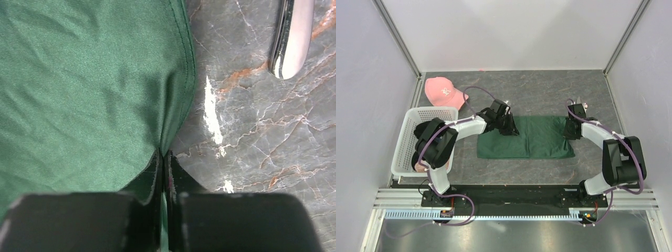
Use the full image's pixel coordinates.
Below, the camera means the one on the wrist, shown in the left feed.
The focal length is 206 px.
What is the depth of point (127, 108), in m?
0.138
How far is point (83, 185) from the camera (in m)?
0.169
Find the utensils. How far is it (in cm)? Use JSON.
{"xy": [291, 36], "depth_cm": 11.6}
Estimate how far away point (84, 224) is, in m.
0.031
